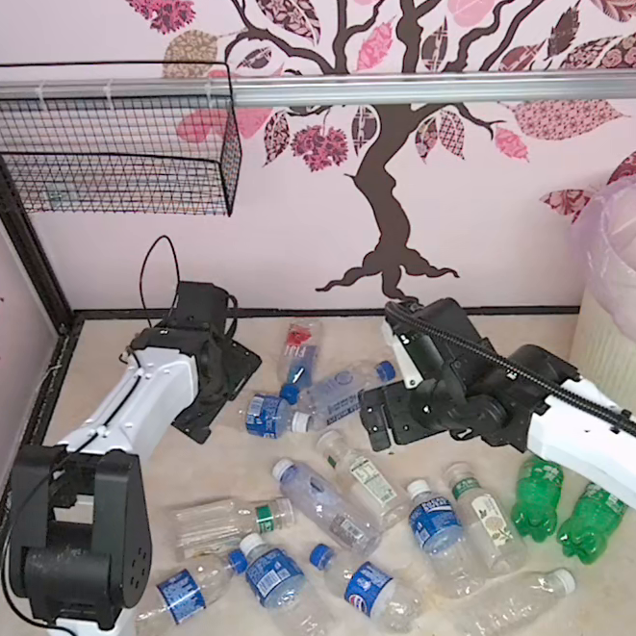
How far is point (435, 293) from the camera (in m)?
1.259
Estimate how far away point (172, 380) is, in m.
0.658
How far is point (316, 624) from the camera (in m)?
0.825
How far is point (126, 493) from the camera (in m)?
0.529
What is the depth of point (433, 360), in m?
0.645
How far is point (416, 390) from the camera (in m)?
0.735
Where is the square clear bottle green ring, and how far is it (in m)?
(209, 526), 0.953 m
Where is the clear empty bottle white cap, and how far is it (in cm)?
(480, 618), 88.1 cm
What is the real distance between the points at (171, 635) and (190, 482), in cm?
23.0
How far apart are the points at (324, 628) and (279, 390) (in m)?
0.383
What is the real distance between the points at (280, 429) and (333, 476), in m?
0.113
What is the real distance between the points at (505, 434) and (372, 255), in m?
0.664
